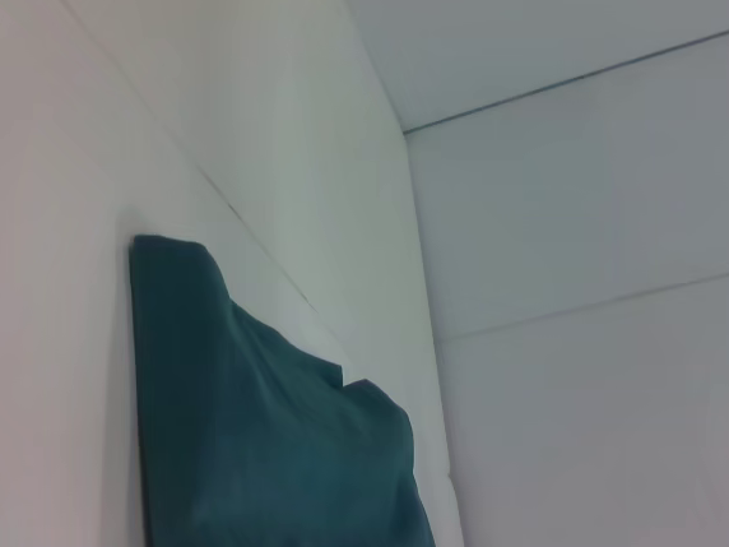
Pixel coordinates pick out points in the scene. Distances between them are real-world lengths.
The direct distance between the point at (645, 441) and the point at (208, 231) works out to 24.9 inches.
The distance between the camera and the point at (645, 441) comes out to 34.8 inches.
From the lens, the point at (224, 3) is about 22.8 inches away.
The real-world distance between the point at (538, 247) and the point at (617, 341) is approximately 6.9 inches.
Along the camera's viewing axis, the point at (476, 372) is 39.6 inches out.
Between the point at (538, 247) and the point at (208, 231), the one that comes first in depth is the point at (208, 231).
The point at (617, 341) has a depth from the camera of 37.9 inches.
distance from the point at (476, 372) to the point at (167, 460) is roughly 27.9 inches
